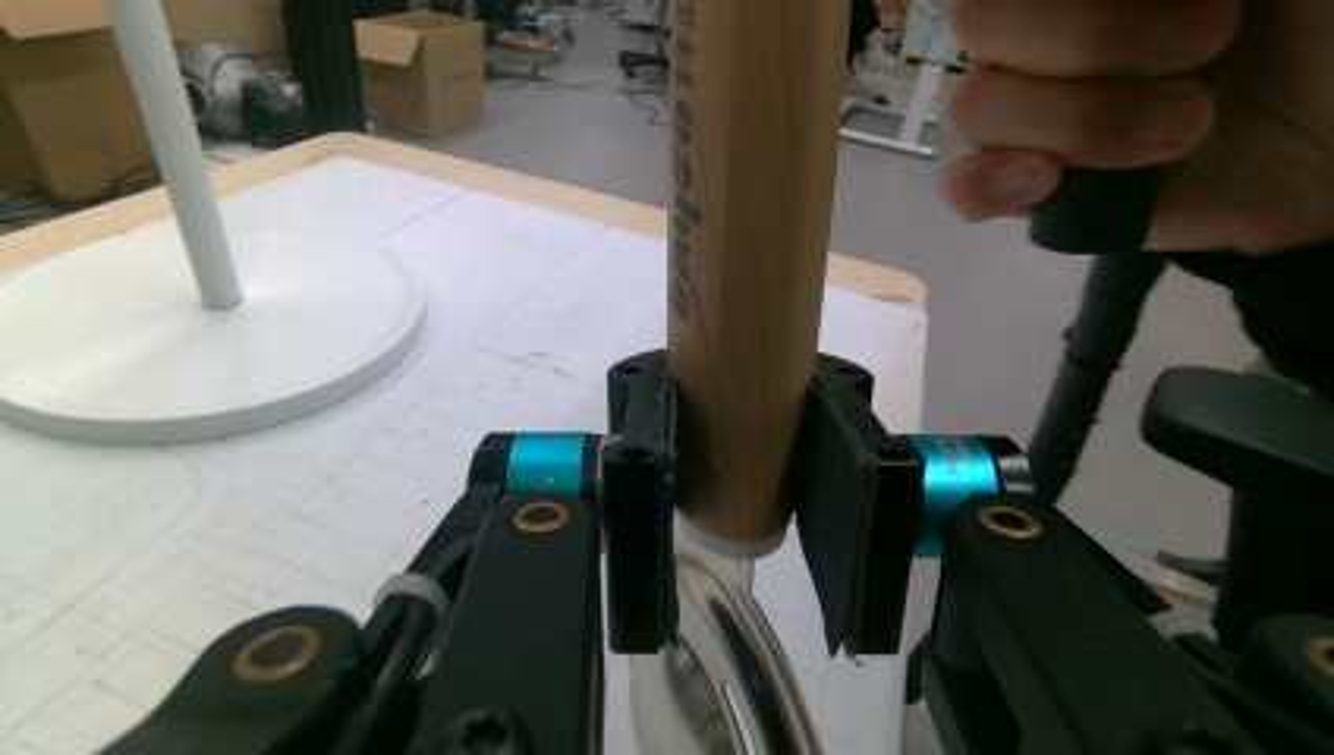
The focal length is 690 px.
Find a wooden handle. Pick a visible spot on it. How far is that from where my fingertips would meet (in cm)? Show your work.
Where the fingertips would meet: pixel (725, 422), depth ≈ 11.4 cm
Wooden handle: pixel (756, 48), depth ≈ 7.4 cm
Forward = object depth - fingertip depth = 7.4 - 11.4 = -4.0 cm
Right of the fingertips ≈ 0.0 cm
Down from the fingertips ≈ -4.3 cm
Straight-line distance = √(forward² + right² + down²) = √((-4.0)² + 0.0² + (-4.3)²) = 5.9 cm
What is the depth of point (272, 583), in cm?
24.5
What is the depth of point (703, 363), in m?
0.092
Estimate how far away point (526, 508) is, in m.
0.071
